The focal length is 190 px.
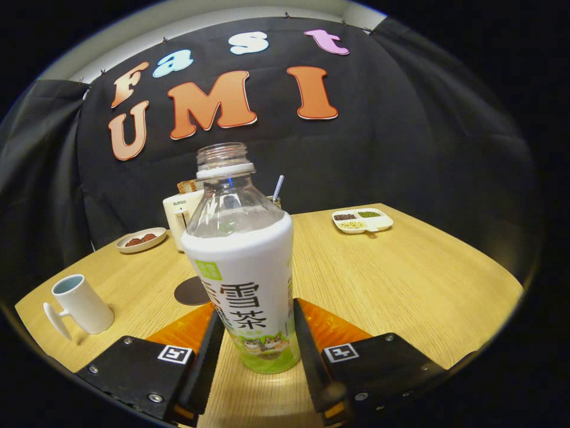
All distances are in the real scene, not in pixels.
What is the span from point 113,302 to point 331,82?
98.3 cm

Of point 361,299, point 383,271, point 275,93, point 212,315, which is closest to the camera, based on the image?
point 212,315

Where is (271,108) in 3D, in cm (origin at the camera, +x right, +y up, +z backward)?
(-3.3, 42.4, -58.9)

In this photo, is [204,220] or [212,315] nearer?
[204,220]

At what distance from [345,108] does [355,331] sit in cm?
74.3

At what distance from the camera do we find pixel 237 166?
0.282 feet

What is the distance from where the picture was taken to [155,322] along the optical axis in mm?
195

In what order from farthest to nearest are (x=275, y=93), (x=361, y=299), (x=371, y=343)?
1. (x=275, y=93)
2. (x=361, y=299)
3. (x=371, y=343)

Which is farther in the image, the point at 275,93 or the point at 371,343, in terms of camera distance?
the point at 275,93

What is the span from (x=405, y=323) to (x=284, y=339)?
17.2 centimetres

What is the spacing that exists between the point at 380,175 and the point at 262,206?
69.4 centimetres

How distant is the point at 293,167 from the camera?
0.65 m

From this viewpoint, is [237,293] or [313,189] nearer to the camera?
[237,293]

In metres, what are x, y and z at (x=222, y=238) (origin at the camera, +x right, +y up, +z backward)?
(-0.025, -0.012, -0.077)

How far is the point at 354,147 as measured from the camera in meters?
0.63

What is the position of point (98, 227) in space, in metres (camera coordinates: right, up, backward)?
(-1.024, -0.072, -0.704)

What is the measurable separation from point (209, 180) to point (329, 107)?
0.69 meters

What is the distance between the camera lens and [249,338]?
0.323 ft

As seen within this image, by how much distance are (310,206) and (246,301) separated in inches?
24.41

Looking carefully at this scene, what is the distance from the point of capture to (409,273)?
258 millimetres

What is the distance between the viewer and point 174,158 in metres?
0.63

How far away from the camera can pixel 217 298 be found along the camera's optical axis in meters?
0.09

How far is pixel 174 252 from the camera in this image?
399mm
